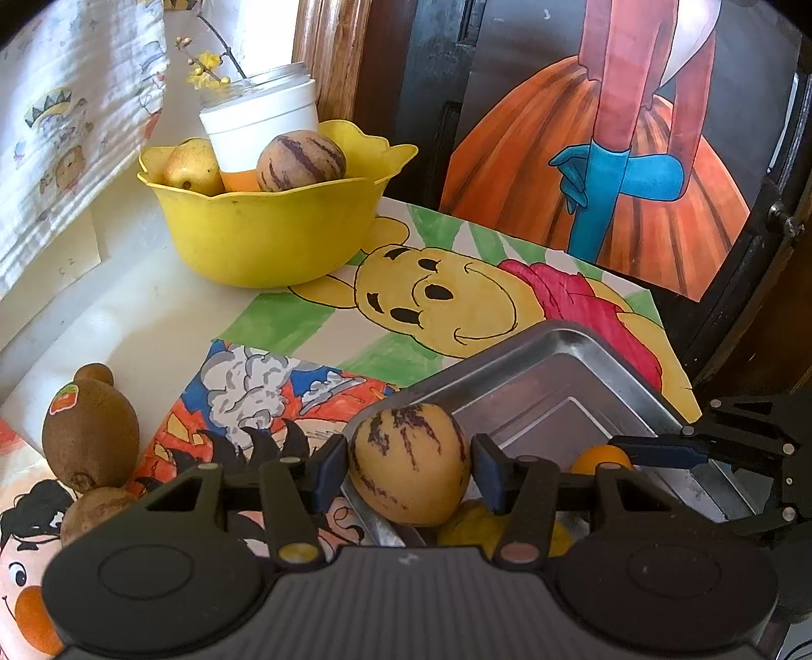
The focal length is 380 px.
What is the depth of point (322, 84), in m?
0.31
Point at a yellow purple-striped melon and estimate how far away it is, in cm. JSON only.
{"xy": [408, 465], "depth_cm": 13.2}
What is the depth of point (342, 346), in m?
0.25
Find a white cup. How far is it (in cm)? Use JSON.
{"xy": [259, 124], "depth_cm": 18.8}
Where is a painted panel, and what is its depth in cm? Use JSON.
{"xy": [609, 152], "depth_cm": 49.2}
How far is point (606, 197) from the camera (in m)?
0.55
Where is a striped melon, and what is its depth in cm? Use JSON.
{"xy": [300, 161], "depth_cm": 18.1}
